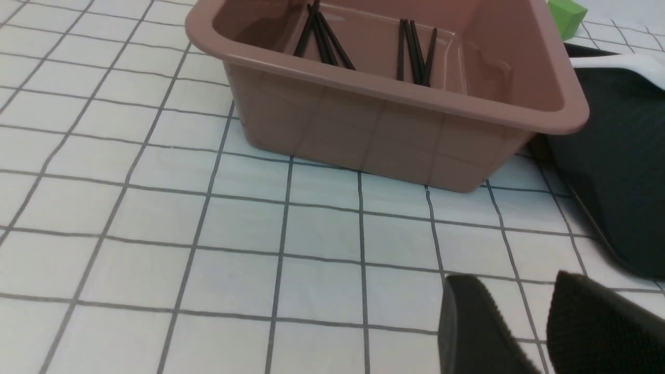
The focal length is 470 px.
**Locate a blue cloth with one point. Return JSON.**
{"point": null}

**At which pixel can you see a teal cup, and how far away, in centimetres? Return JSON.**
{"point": null, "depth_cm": null}

